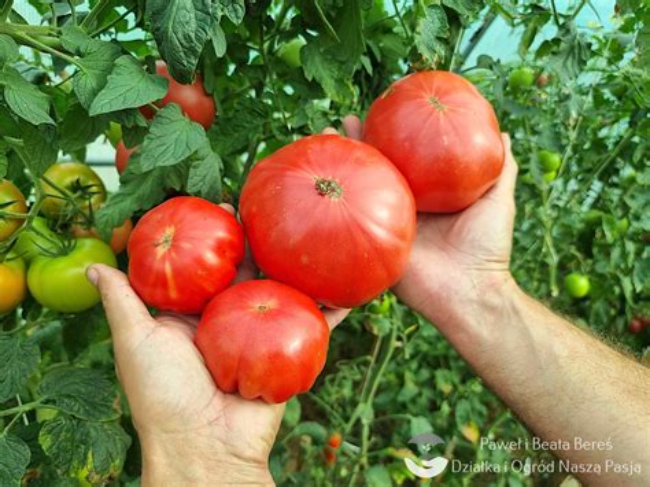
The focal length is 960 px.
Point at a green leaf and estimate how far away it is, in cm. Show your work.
Location: (84, 447)
Edge pixels: (39, 436), (124, 457)
Apparent span = sqrt((124 - 39)**2 + (457 - 436)**2) = 88 px
Real span ~ 7.5 cm
Distance from the camera = focal length * real span / apparent span = 960 * 7.5 / 88 = 81.8 cm
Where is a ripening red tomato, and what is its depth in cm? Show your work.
Location: (329, 220)
Edge pixels: (253, 168), (403, 269)
Apparent span = sqrt((403 - 253)**2 + (269 - 168)**2) = 181 px
Real span ~ 15.2 cm
Distance from the camera = focal length * real span / apparent span = 960 * 15.2 / 181 = 80.6 cm
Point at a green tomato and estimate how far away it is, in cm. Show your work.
Location: (69, 276)
Edge pixels: (36, 299), (110, 247)
Apparent span = sqrt((110 - 36)**2 + (299 - 247)**2) = 90 px
Real span ~ 8.1 cm
Distance from the camera = focal length * real span / apparent span = 960 * 8.1 / 90 = 86.4 cm
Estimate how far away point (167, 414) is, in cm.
78.9
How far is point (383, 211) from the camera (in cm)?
80.7
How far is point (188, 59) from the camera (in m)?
0.698
